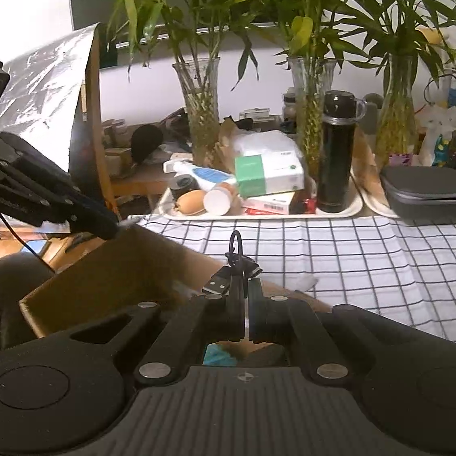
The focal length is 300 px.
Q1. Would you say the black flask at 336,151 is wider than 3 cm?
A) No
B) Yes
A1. B) Yes

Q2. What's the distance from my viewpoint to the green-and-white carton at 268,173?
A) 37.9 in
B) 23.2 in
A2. B) 23.2 in

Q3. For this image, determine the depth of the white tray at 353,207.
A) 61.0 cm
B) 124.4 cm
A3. A) 61.0 cm

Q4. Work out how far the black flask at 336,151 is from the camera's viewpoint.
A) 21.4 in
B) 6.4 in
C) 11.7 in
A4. A) 21.4 in

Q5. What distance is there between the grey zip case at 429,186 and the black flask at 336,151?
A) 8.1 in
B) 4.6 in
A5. A) 8.1 in

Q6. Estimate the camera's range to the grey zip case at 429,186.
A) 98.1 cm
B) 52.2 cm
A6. B) 52.2 cm

